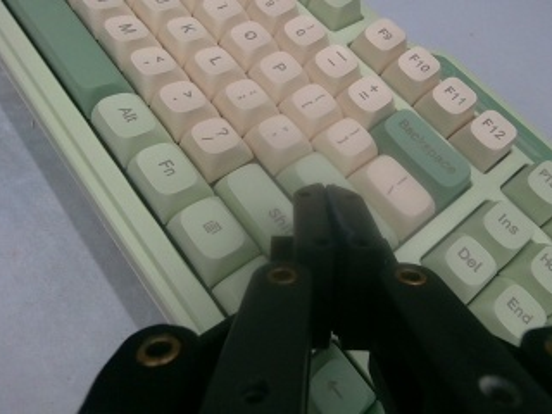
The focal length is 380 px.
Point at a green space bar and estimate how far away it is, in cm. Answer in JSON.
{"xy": [80, 64], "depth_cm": 12.4}
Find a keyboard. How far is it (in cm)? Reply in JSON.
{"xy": [213, 104], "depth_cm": 13.1}
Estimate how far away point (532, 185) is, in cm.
12.7
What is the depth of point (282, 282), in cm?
7.1
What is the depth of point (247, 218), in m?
0.11
